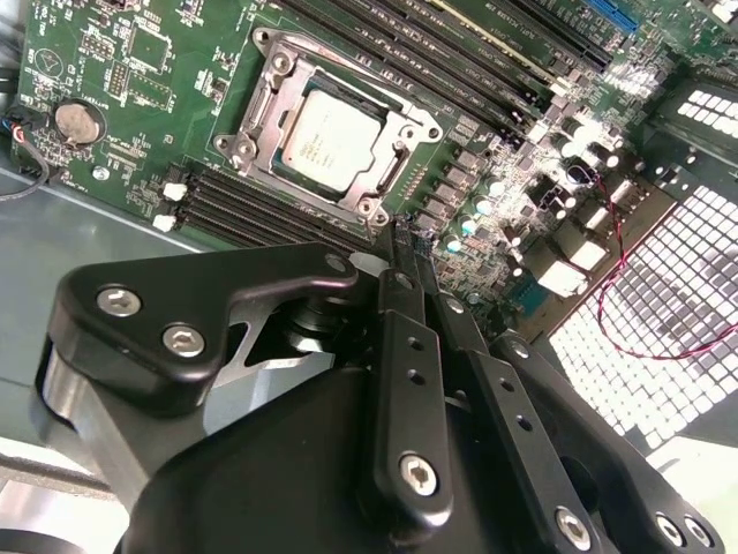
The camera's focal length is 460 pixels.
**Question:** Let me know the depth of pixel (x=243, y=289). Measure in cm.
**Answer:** 9.0 cm

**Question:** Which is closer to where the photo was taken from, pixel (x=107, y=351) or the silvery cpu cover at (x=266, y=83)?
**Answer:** pixel (x=107, y=351)

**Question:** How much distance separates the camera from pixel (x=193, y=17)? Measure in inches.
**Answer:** 8.0 in

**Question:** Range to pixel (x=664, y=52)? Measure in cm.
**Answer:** 21.9 cm

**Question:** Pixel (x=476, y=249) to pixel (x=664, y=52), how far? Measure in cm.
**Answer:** 13.4 cm

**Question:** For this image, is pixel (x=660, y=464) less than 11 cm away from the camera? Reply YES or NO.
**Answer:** NO

